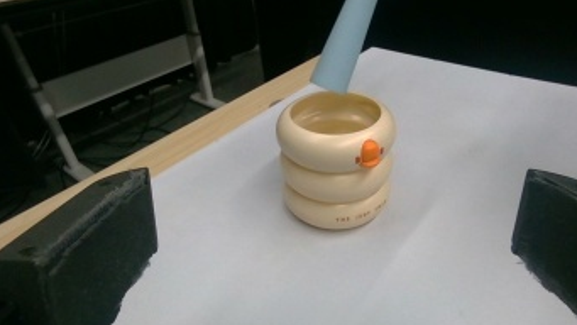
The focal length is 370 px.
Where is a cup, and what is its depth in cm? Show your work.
Location: (347, 178)
Opposite edges: (281, 160), (391, 160)
Size in pixels = 391 − 281 = 110 px
True size ≈ 9.5 cm
Distance from the camera = focal length × true size / size in pixels = 370 × 9.5 / 110 = 32.0 cm
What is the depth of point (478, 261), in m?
0.303
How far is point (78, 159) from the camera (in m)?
1.664
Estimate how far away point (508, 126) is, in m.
0.469
